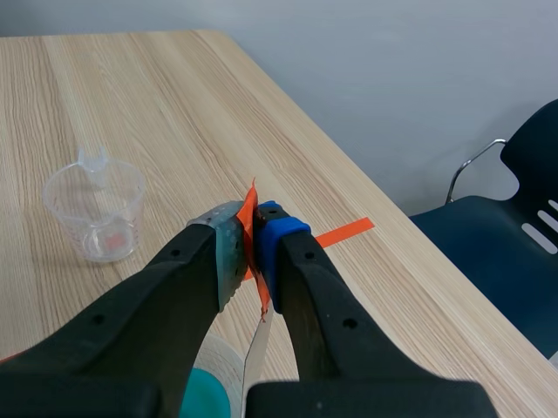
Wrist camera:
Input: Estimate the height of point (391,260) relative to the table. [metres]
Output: 0.000
